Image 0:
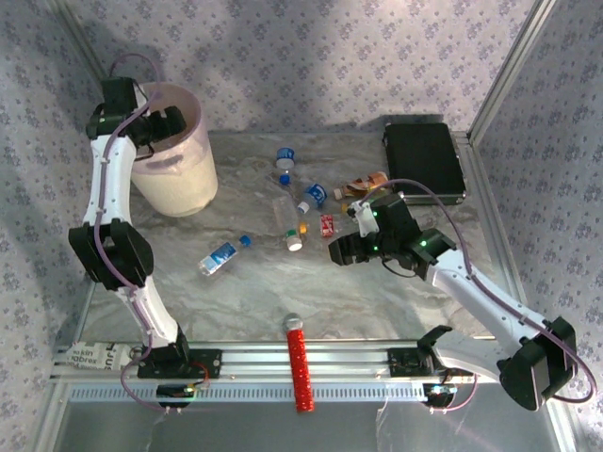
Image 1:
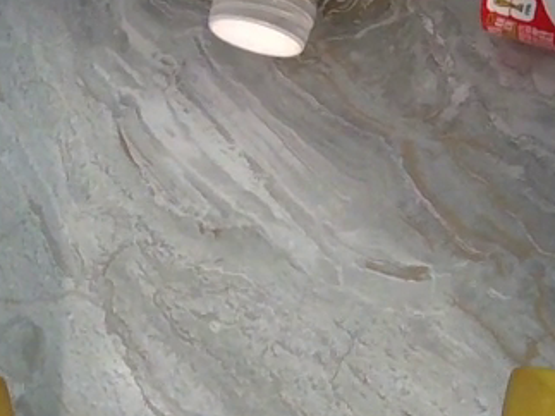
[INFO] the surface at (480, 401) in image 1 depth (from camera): 24.2 cm
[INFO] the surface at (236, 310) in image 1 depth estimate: 27.9 cm
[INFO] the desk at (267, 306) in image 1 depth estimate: 27.4 cm
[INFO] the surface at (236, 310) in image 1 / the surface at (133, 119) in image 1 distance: 10.2 cm
